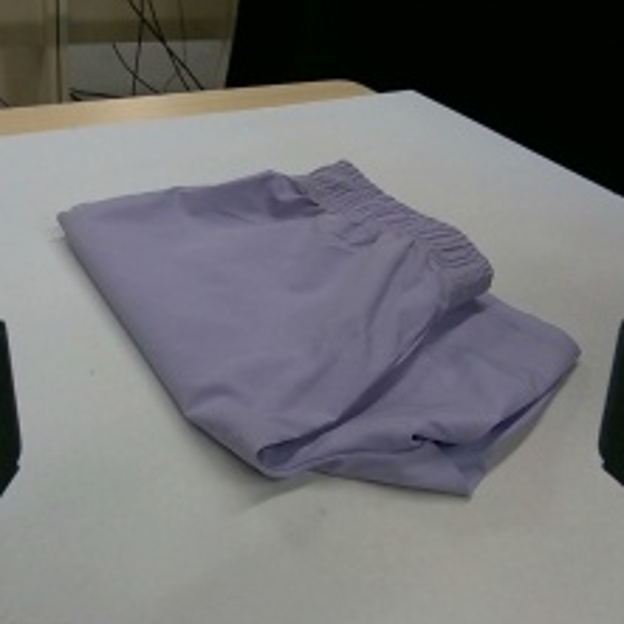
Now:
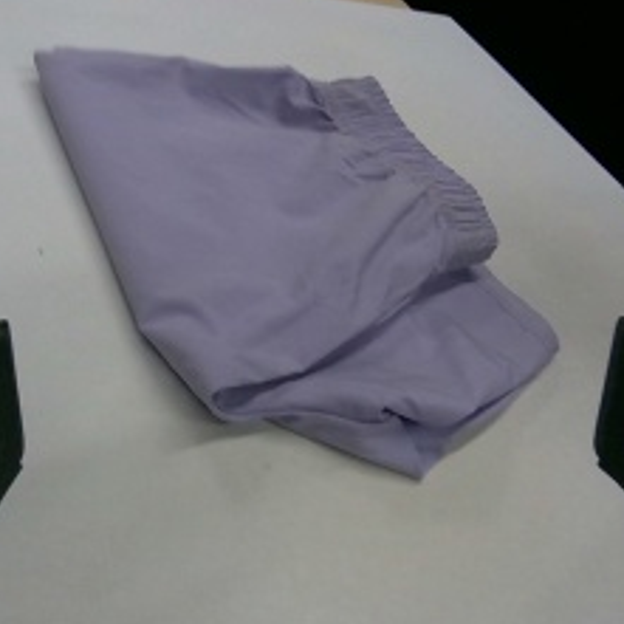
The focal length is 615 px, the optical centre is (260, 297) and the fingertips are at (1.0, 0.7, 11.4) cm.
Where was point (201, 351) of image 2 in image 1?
[240, 421]
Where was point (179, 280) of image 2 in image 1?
[210, 368]
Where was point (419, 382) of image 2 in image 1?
[444, 407]
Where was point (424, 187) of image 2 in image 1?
[411, 239]
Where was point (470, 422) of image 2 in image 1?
[502, 433]
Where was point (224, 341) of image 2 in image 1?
[260, 409]
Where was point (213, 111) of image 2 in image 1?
[214, 223]
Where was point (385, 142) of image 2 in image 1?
[369, 211]
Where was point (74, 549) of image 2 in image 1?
[162, 612]
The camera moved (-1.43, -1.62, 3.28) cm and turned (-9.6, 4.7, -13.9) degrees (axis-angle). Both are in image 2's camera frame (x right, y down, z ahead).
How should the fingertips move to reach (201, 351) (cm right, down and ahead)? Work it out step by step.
In image 1: (240, 421)
Lens distortion: small
Corrected for the turn = (240, 421) rotated by (9.6, -4.7, 13.9) degrees = (174, 303)
Parallax in y = 303 - 351 = -48 px
Pixels from centre = 303 - 297 = 6 px
Depth = (focal length * move down - pixels from centre * move ahead) / parallax = (615 * (-1.62) - 6 * 3.28) / (-48) = (-996.3 - 19.68) / (-48) = -1015.98 / (-48) = 21.2 cm
Right of the camera = (x - centre x) * depth / focal length = (201 - 260) * 21.2 / 615 = -2.0 cm
Down from the camera = (y - centre y) * depth / focal length = (351 - 297) * 21.2 / 615 = 1.9 cm
Offset = (right, down, depth) - fingertips = (-2.0, 1.9, 21.2) - (1.0, 0.7, 11.4) = (-3.0, 1.2, 9.8) cm
Would the fingertips close on that exact spot? no
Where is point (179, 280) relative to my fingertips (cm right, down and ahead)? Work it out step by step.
In image 1: (210, 368)
Lens distortion: small
Corrected for the turn = (210, 368) rotated by (9.6, -4.7, 13.9) degrees = (156, 245)
Parallax in y = 245 - 280 = -35 px
Pixels from centre = 245 - 297 = -52 px
Depth = (focal length * move down - pixels from centre * move ahead) / parallax = (615 * (-1.62) - (-52) * 3.28) / (-35) = (-996.3 - (-170.56)) / (-35) = -825.74 / (-35) = 23.6 cm
Right of the camera = (x - centre x) * depth / focal length = (179 - 260) * 23.6 / 615 = -3.1 cm
Down from the camera = (y - centre y) * depth / focal length = (280 - 297) * 23.6 / 615 = -0.7 cm
Offset = (right, down, depth) - fingertips = (-3.1, -0.7, 23.6) - (1.0, 0.7, 11.4) = (-4.1, -1.4, 12.2) cm
Would the fingertips close on that exact spot? no
